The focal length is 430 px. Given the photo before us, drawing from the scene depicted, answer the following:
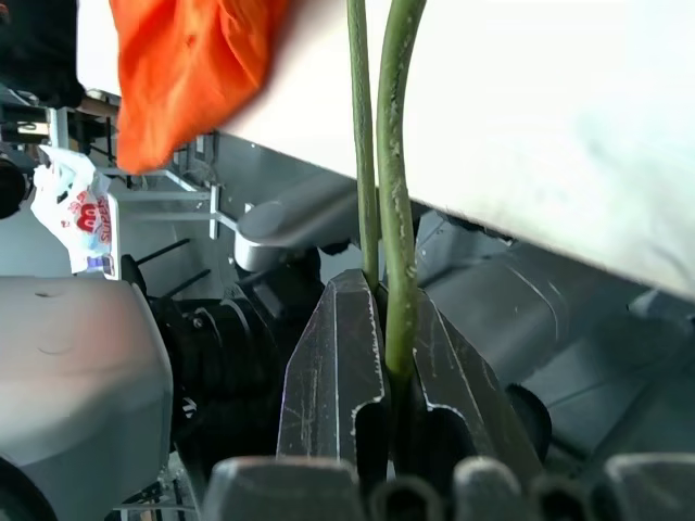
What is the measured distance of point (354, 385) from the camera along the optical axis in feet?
0.19

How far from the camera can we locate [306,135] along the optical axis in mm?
192

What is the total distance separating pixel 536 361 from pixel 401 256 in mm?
314

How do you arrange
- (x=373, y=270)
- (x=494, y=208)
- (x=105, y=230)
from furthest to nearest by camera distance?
(x=105, y=230), (x=494, y=208), (x=373, y=270)

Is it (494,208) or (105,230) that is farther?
(105,230)

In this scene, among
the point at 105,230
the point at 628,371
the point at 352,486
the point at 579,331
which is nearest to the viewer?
the point at 352,486

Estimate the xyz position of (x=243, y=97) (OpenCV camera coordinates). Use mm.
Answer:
(-50, -82, 216)

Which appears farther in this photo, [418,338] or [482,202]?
[482,202]

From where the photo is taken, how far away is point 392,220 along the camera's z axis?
6.2 centimetres

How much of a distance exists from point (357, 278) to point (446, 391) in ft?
0.10

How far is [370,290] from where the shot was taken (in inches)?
3.32

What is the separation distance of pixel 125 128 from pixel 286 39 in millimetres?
228

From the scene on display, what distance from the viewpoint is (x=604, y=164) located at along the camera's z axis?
0.326 feet

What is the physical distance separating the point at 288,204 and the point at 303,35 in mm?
308

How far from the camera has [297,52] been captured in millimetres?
190

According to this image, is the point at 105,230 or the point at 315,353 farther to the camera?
the point at 105,230

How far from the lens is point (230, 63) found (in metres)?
0.20

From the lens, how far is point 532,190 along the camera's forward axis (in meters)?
0.12

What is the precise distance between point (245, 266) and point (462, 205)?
0.40m

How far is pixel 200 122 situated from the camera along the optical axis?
239mm

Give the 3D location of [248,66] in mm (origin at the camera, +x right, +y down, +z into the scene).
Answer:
(-44, -91, 200)

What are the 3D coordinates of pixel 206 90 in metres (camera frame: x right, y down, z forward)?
(-0.069, -0.086, 0.217)

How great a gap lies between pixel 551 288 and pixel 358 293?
0.999 feet
